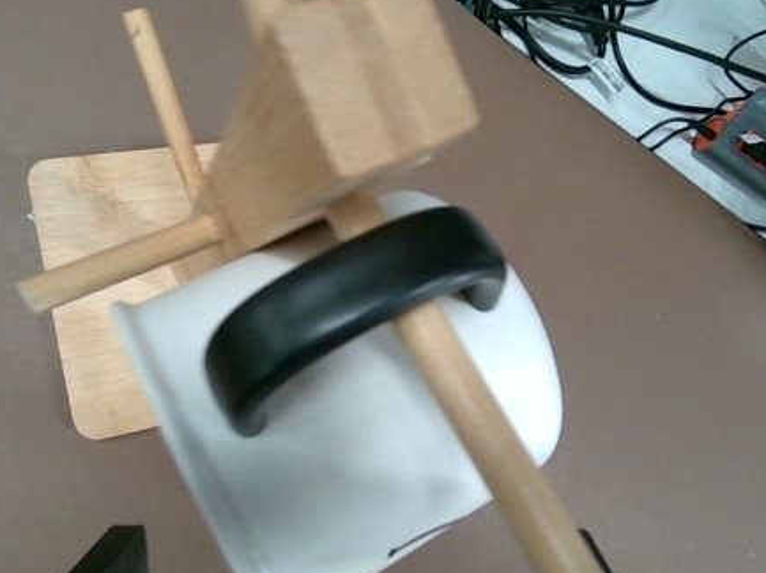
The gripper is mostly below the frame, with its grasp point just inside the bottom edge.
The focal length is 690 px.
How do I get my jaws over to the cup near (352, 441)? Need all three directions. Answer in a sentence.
The move is 2 millimeters to the right, 35 millimeters up and 17 millimeters back.
